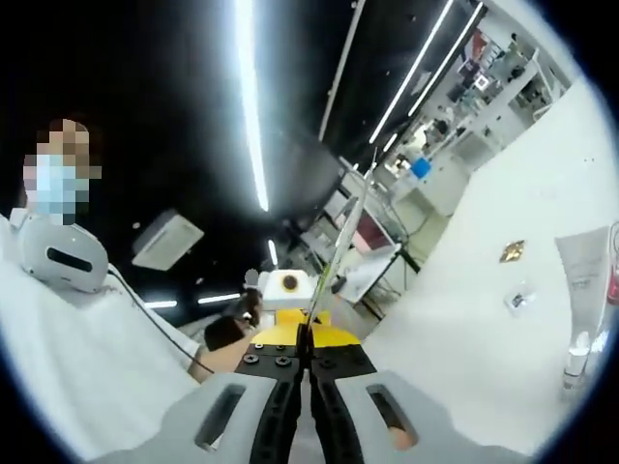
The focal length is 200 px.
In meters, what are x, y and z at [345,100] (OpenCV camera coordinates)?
(0.725, -2.437, 3.128)

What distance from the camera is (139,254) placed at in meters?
2.095

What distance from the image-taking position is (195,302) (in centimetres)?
472.6

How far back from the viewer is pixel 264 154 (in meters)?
2.548

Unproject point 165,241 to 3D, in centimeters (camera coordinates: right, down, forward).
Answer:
(-194.0, 11.3, 235.5)

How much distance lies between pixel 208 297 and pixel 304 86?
519.9 centimetres

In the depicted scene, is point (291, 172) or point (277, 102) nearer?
point (291, 172)

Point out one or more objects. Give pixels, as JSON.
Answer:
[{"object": "flat packet", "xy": [346, 237]}, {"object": "white tube", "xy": [584, 263]}]

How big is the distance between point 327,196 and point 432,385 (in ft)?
2.166

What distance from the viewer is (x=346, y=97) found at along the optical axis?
3.080 meters

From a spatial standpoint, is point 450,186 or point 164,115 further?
point 450,186

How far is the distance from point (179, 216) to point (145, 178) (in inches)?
27.39

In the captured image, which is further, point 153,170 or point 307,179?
point 153,170

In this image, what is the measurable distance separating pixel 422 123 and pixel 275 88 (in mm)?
3805

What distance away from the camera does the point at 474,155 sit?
1360 millimetres

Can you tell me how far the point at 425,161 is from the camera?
2.608 metres

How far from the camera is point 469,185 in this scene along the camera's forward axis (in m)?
0.813

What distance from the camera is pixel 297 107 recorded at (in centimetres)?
263.4
